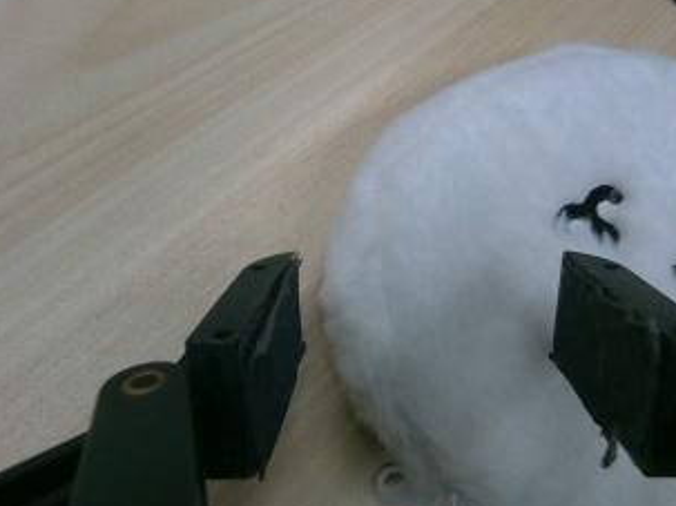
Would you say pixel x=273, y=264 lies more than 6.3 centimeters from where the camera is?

yes

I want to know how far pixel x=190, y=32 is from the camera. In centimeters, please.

Estimated at 14.0 centimeters.

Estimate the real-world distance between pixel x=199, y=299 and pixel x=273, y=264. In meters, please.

Close to 0.036 meters.

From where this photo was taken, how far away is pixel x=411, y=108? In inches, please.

I'd estimate 5.6 inches.

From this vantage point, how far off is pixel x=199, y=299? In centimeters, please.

Pixel x=199, y=299 sits about 12.3 centimeters away.

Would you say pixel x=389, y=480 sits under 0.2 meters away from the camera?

yes

